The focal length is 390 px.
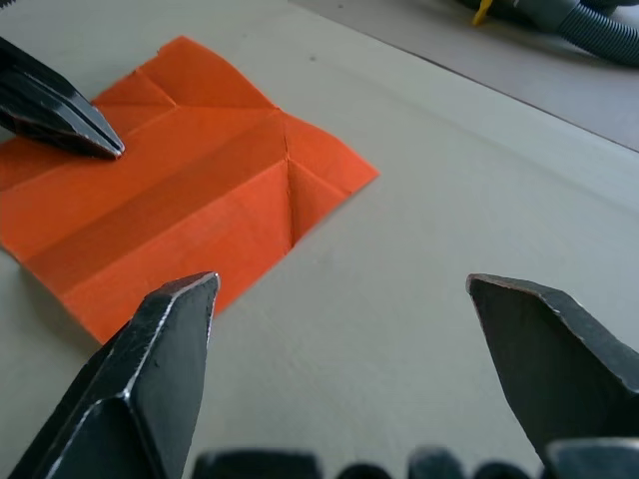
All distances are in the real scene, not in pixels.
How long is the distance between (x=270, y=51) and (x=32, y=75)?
0.407ft

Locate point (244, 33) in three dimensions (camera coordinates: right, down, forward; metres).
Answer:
(-0.048, -0.131, 0.247)

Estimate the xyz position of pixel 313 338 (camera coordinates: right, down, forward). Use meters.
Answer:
(-0.002, 0.033, 0.129)

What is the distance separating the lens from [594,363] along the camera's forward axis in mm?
61

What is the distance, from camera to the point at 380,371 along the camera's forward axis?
4.86 inches

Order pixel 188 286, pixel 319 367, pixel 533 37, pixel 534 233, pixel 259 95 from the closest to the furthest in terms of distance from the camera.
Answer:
pixel 188 286 < pixel 319 367 < pixel 534 233 < pixel 259 95 < pixel 533 37

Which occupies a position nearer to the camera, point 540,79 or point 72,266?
point 72,266

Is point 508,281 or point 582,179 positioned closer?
point 508,281

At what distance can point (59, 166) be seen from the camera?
180 mm

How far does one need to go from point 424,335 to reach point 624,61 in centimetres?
27.3

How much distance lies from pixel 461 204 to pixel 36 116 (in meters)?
0.195

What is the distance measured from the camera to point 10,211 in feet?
0.539

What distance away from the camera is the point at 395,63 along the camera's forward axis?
0.787 ft

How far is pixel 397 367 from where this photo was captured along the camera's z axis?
12.5cm

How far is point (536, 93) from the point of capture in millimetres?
232

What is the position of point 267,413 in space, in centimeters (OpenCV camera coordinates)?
(-1.5, 5.1, 11.3)

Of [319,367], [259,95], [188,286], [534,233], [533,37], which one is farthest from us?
[533,37]

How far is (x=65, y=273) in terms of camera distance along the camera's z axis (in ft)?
0.459

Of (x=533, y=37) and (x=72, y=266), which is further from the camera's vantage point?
(x=533, y=37)

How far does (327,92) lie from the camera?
0.214m

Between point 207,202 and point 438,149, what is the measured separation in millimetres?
113

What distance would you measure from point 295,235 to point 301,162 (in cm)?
3.7

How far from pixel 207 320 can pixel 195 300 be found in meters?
0.022
